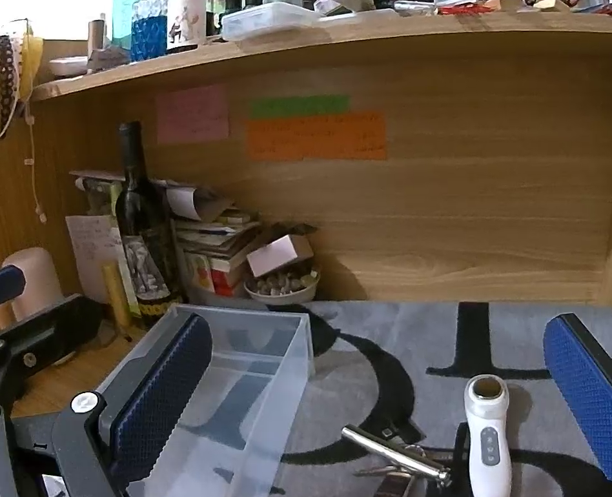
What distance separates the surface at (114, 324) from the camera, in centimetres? 57.3 cm
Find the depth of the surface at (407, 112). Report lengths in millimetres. 482 mm
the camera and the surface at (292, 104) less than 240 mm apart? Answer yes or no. no
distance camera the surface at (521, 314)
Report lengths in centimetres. 44.7 cm
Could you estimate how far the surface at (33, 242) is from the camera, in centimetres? 48.7 cm
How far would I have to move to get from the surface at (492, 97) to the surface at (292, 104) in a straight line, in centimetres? 27.2 cm
